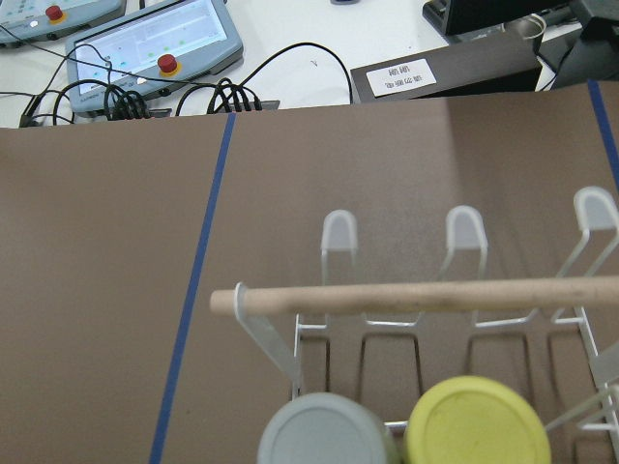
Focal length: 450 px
| which farther the spot at pixel (x=40, y=100) or the spot at pixel (x=184, y=142) | the spot at pixel (x=40, y=100) |
| the spot at pixel (x=399, y=399) or the spot at pixel (x=593, y=85) nearer camera | the spot at pixel (x=399, y=399) |
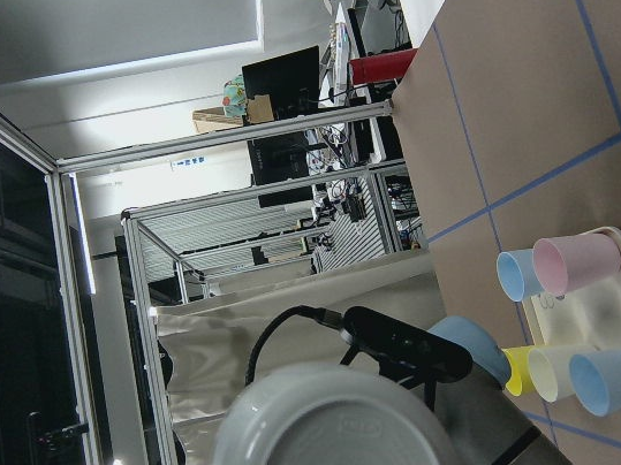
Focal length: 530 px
| which farther the spot at pixel (x=260, y=70) or the spot at pixel (x=576, y=414) | the spot at pixel (x=260, y=70) |
| the spot at pixel (x=591, y=50) or the spot at pixel (x=534, y=329) nearer camera | the spot at pixel (x=591, y=50) |
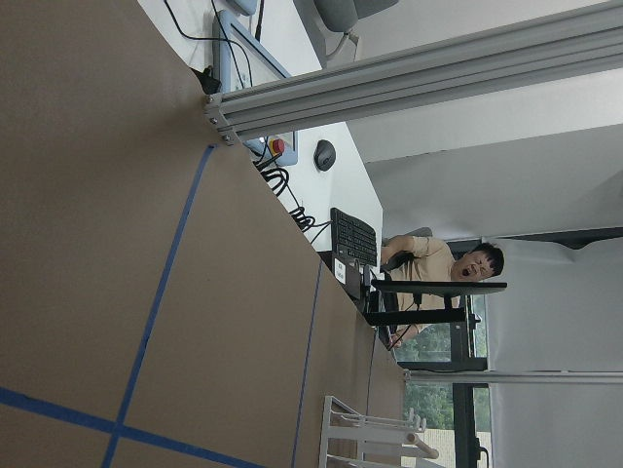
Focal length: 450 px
| which farther the spot at pixel (x=338, y=428) or the spot at pixel (x=529, y=195) | the spot at pixel (x=529, y=195) |
| the spot at pixel (x=117, y=217) or the spot at pixel (x=485, y=144) nearer camera | the spot at pixel (x=117, y=217) |
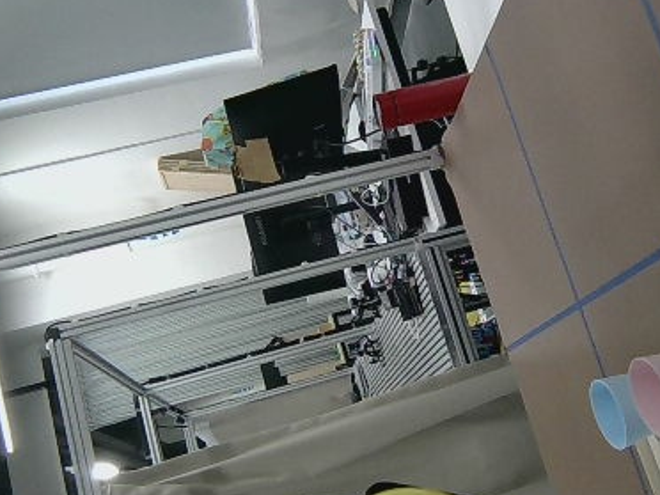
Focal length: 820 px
| which farther the spot at pixel (x=513, y=433) or the spot at pixel (x=573, y=34) | the spot at pixel (x=513, y=433) |
| the spot at pixel (x=479, y=203) or the spot at pixel (x=534, y=107) nearer camera | the spot at pixel (x=534, y=107) |
